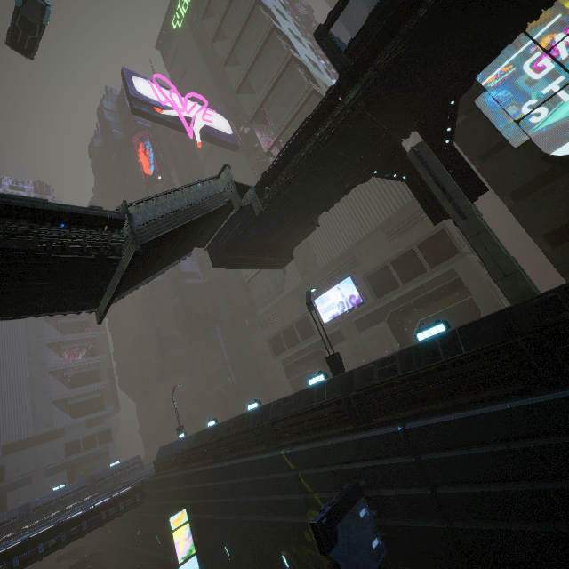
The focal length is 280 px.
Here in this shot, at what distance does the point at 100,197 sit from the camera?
3014 inches

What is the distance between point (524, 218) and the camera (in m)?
15.3

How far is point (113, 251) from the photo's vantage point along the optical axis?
29.9 ft

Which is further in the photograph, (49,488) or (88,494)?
(49,488)

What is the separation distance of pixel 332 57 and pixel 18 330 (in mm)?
75098

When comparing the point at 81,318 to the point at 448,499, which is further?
the point at 81,318

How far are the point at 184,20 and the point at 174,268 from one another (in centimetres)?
4337

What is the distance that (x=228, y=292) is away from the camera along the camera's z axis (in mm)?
46000

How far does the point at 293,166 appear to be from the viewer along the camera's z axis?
1359 cm

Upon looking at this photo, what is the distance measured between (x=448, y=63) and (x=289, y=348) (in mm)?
28855

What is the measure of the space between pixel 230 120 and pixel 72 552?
232ft

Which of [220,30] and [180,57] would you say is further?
[180,57]

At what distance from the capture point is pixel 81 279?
9.59 metres

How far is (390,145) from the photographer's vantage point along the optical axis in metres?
13.1

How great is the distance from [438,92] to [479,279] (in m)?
13.9

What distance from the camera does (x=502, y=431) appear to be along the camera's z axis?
7.54 meters

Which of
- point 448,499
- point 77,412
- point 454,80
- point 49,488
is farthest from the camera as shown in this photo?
point 77,412

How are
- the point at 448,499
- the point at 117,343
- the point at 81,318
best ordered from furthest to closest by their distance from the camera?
the point at 117,343
the point at 81,318
the point at 448,499

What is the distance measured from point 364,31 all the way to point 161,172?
172ft

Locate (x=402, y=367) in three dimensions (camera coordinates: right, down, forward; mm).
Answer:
(4196, 2961, 10133)

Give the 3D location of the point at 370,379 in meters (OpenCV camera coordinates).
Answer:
(3.32, 3.66, 11.01)

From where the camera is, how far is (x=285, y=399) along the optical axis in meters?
14.7

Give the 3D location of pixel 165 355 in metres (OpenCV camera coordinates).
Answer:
(-21.41, 12.75, 51.31)
